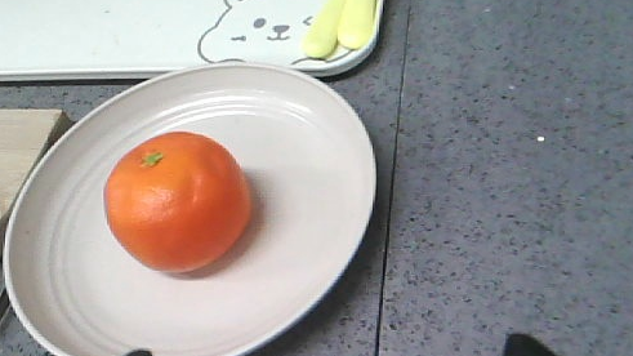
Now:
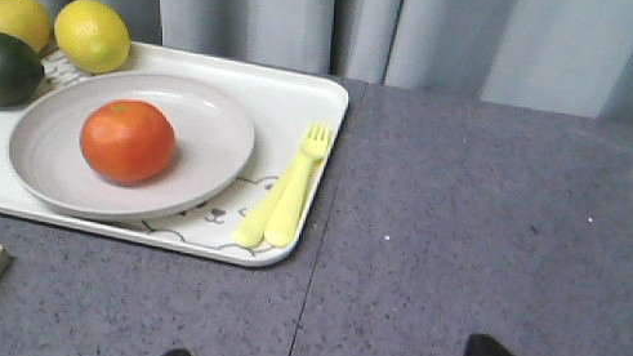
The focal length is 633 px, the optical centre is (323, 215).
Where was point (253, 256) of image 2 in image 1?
[330, 64]
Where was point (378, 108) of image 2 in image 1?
out of view
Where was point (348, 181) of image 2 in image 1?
out of view
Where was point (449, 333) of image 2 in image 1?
[586, 99]
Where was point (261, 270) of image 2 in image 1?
[342, 78]
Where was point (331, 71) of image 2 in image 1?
out of view
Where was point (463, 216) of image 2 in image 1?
out of view
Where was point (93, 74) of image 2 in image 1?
out of view
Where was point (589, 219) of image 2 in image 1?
out of view
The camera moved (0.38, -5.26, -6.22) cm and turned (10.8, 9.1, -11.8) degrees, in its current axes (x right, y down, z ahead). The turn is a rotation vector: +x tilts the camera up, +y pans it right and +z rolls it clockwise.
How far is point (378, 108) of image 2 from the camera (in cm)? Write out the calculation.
In image 1: out of view, so can't triangulate
Depth ~ 64.4 cm
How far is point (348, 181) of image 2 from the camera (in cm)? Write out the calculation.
In image 1: out of view, so can't triangulate
Depth ~ 55.7 cm
